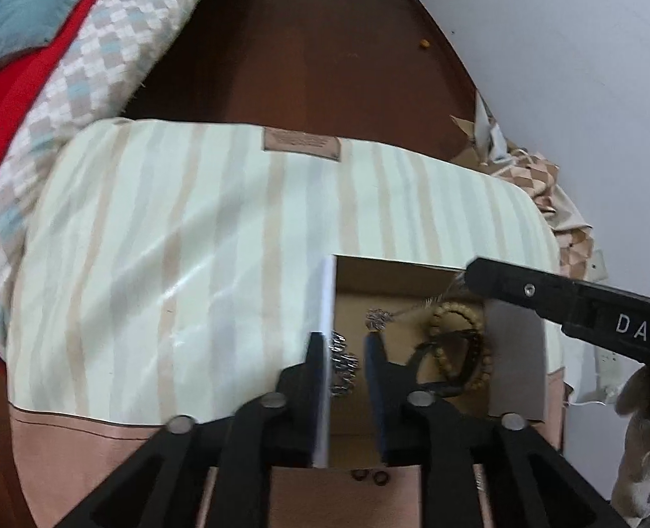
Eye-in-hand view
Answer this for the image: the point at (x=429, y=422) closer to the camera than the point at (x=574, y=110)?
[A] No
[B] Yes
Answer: B
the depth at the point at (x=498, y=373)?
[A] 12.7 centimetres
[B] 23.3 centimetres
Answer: B
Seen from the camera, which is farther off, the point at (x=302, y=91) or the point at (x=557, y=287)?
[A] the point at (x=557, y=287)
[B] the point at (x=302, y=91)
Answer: B
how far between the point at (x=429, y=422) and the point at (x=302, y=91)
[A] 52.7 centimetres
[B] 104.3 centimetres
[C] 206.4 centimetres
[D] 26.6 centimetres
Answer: B
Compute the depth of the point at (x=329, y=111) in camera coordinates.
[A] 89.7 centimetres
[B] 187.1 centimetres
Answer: A
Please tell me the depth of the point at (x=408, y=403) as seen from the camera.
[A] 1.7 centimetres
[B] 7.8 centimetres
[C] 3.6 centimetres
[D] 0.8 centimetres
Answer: B
